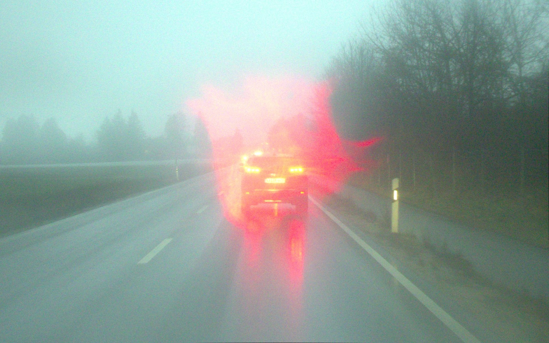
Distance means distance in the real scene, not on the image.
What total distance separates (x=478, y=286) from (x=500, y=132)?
1054 inches

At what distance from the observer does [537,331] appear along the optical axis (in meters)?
9.31

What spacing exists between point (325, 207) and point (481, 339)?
645 inches

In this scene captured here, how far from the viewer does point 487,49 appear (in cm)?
4015

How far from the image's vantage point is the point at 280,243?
967 inches

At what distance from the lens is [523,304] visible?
11.0m

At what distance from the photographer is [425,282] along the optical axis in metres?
11.2

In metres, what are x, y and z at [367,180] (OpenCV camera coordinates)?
(1.86, 0.24, 19.21)

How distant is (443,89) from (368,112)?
13.9 feet

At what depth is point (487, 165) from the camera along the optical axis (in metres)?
38.4

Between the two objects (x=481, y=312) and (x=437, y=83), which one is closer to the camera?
(x=481, y=312)

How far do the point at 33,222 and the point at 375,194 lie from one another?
426 inches

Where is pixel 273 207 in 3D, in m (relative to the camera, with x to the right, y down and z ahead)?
(0.03, 0.99, 24.63)

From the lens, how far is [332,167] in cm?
2438

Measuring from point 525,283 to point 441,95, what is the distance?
113ft

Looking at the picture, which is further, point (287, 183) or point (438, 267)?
point (287, 183)

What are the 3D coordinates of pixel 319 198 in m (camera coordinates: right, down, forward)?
(1.17, 0.75, 24.53)

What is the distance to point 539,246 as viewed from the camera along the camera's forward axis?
60.2 ft

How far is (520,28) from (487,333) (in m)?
32.2

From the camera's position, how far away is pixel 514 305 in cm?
1072

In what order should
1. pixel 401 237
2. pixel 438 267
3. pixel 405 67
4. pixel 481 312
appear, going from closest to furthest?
pixel 481 312
pixel 438 267
pixel 401 237
pixel 405 67

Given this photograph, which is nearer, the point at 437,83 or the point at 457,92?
the point at 457,92

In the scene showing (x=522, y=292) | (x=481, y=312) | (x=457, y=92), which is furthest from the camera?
(x=457, y=92)
